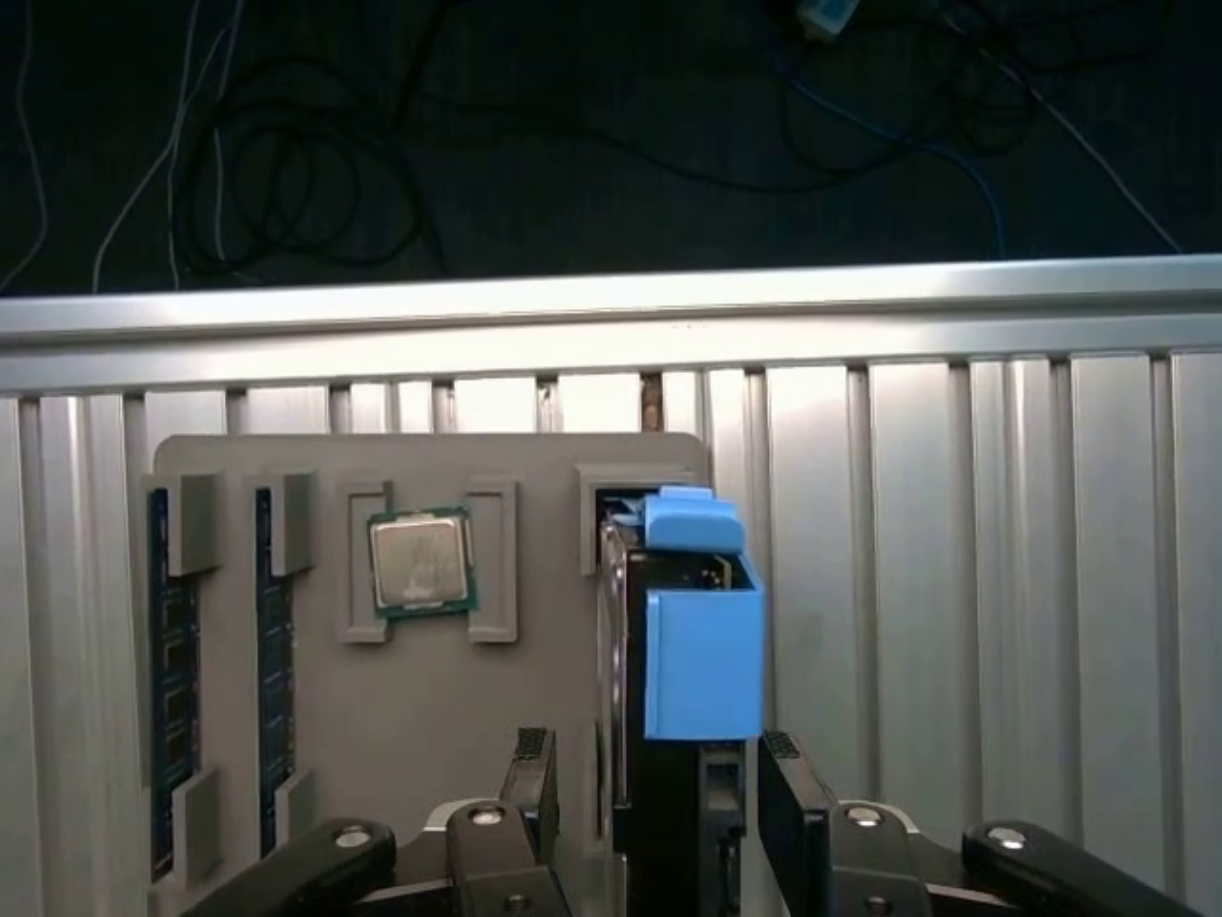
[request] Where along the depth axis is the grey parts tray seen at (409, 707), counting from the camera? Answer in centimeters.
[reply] Roughly 28 cm.
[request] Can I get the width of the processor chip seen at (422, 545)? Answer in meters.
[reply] Roughly 0.03 m.
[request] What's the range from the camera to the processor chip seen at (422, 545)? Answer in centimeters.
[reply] Roughly 27 cm.
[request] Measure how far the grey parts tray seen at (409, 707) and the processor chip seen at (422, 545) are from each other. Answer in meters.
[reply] Roughly 0.06 m.
